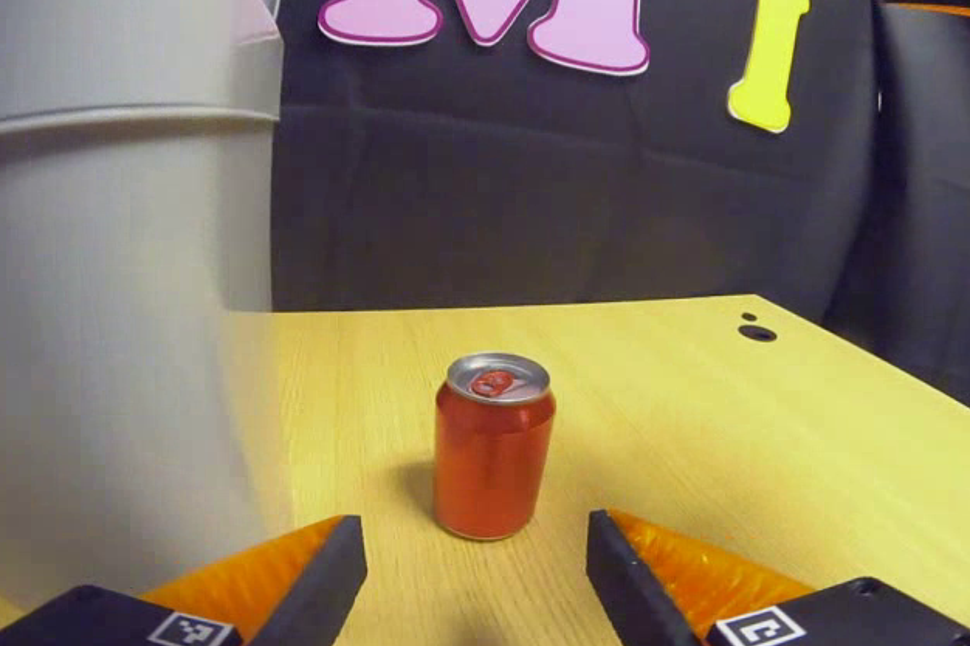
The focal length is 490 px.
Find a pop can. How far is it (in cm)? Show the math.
Location: (495, 397)
Edge pixels: (436, 445), (548, 447)
Size in pixels = sqrt((548 - 436)^2 + (447 - 445)^2) = 112 px
Real size ≈ 6.1 cm
Distance from the camera = focal length * real size / size in pixels = 490 * 6.1 / 112 = 26.7 cm
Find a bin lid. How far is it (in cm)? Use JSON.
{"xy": [123, 13], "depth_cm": 6.8}
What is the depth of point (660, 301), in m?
0.705
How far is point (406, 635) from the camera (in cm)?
19.9
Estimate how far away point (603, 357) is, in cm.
52.8
